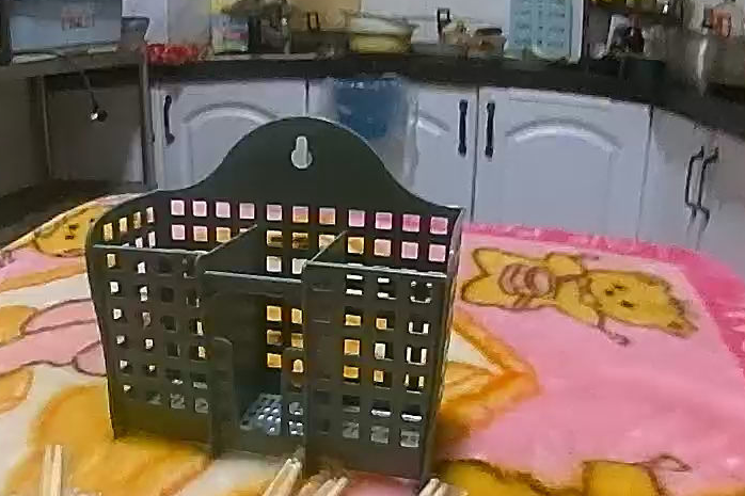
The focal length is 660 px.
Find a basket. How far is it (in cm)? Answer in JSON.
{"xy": [231, 305], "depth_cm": 30.8}
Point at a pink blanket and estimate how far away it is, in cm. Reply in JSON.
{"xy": [611, 372], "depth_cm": 41.0}
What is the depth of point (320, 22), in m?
1.903
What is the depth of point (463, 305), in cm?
51.5
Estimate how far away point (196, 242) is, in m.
0.372
